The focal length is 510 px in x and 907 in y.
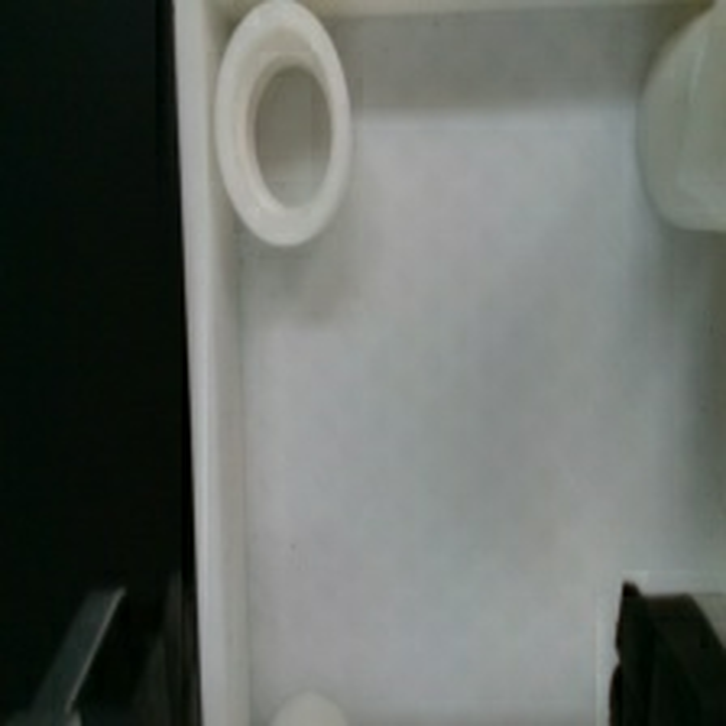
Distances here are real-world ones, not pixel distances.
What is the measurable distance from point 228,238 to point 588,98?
10.5cm

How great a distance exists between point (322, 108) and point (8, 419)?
0.113 metres

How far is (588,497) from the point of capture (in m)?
0.158

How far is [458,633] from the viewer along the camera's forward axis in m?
0.162

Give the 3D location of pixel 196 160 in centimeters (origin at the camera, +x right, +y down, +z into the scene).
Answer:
(-4.3, -2.8, 12.9)

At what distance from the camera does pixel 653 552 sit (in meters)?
0.159

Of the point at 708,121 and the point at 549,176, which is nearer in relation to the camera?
the point at 708,121

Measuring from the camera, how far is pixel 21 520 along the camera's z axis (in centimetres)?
16.4

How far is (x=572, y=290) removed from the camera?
152 millimetres

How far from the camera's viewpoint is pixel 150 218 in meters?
0.155

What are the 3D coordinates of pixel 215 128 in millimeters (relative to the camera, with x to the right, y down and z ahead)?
(-38, -32, 129)

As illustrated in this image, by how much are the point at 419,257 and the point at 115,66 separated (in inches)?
3.74

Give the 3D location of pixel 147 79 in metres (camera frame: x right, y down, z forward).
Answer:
(-0.065, -0.046, 0.151)

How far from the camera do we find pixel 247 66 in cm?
13.0

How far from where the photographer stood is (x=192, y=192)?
0.129 metres

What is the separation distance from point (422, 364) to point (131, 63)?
99 mm

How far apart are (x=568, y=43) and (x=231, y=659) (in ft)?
0.453

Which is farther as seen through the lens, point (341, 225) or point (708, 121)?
point (341, 225)

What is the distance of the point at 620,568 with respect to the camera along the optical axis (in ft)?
0.522

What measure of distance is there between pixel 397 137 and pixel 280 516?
7.5 centimetres
